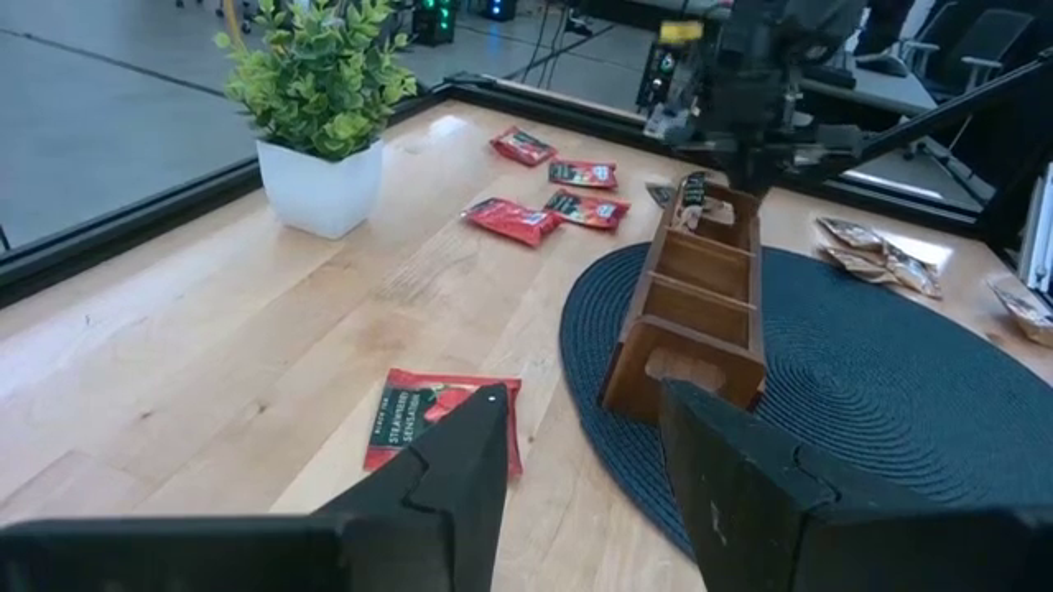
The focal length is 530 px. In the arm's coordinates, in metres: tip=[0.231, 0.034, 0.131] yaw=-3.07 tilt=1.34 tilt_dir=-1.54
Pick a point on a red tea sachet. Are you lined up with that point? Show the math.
Red tea sachet: pixel (598, 212)
Going straight down, the gripper lands: below the picture
Error right in the picture: about 0.077 m
Error up in the picture: about 0.400 m
Picture right, in the arm's axes = (cos(yaw), sin(yaw)) = (cos(-3.07), sin(-3.07)) = (-0.997, -0.072)
Picture up, in the arm's axes = (-sin(yaw), cos(yaw)) = (0.072, -0.997)
Move = error right * picture right + error up * picture up = 0.077 * (-0.997, -0.072) + 0.400 * (0.072, -0.997) = (-0.048, -0.404) m
Goal = tip + move = (0.231, 0.034) + (-0.048, -0.404) = (0.183, -0.370) m
Length of the move = sqrt((-0.048)^2 + (-0.404)^2) = 0.407 m
Lined up (within 0.02 m)? 0.407 >= 0.02, so no
